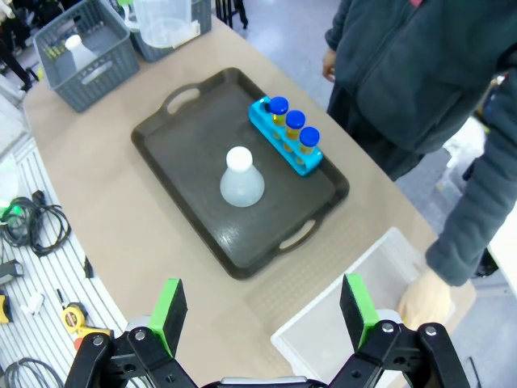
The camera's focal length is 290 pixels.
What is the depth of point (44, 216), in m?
0.679
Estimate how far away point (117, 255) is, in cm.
53.0
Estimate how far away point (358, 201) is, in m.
0.569
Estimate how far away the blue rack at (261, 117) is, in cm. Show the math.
Actual size ≈ 17.5 cm
Opposite edges: (252, 104), (315, 167)
Size in pixels = √((315 - 252)² + (167 - 104)²) = 89 px
Distance = focal length · actual size / size in pixels = 290 · 17.5 / 89 = 57.0 cm
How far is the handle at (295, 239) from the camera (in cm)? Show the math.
Actual size ≈ 10.0 cm
Opposite edges: (280, 253), (321, 218)
Size in pixels = √((321 - 280)² + (253 - 218)²) = 54 px
Distance = focal length · actual size / size in pixels = 290 · 10.0 / 54 = 53.7 cm
